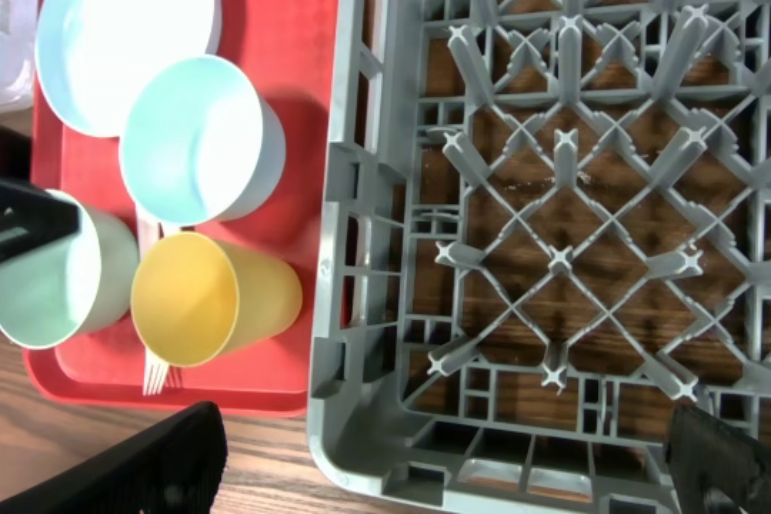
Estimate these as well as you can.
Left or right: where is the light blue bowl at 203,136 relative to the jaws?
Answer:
Left, I think.
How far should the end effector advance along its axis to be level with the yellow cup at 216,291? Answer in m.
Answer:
Something like 0.21 m.
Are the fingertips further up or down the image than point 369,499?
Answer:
In the image, the fingertips appear further up.
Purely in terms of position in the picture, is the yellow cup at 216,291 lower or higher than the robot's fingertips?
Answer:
In the picture, the yellow cup at 216,291 appears higher than the robot's fingertips.
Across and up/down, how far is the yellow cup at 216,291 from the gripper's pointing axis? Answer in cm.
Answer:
Move 16 cm left and 8 cm down.
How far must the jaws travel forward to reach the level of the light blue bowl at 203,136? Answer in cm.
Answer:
Around 30 cm forward.
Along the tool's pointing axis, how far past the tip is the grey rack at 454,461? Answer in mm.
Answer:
98 mm more.
